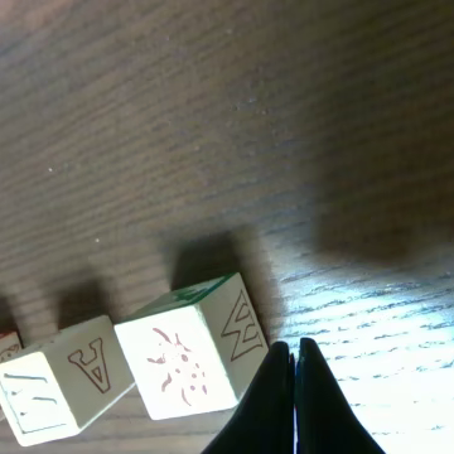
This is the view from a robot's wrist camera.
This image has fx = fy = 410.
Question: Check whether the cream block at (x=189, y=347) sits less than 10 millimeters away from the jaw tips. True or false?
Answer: false

